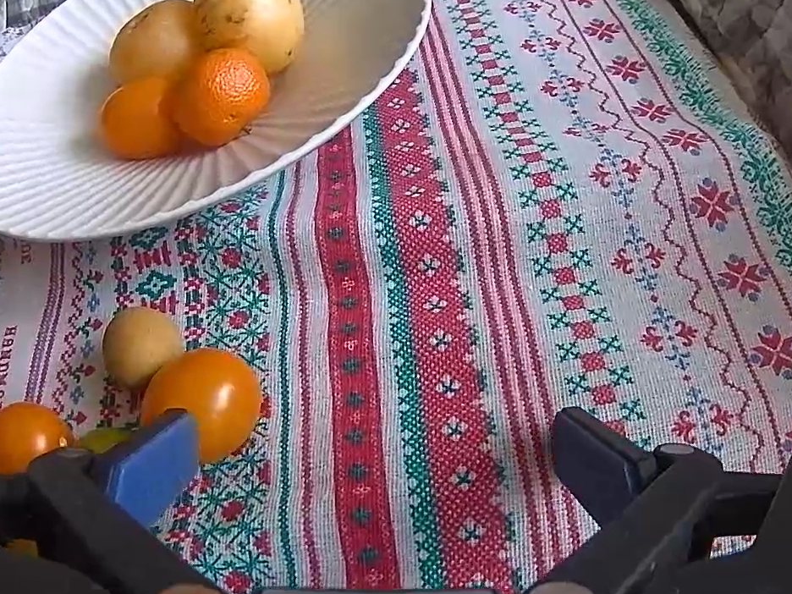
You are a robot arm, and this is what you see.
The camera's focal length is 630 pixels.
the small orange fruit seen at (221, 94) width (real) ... 3.9 centimeters
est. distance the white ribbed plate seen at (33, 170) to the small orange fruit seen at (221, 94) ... 9.0 centimeters
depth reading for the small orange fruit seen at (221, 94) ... 21.4 centimeters
